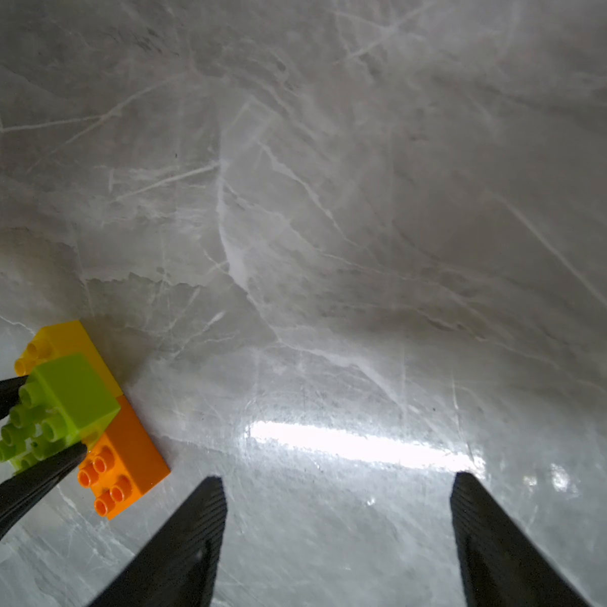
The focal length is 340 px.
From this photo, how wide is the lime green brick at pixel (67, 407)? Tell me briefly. Looks like 1.4 in.
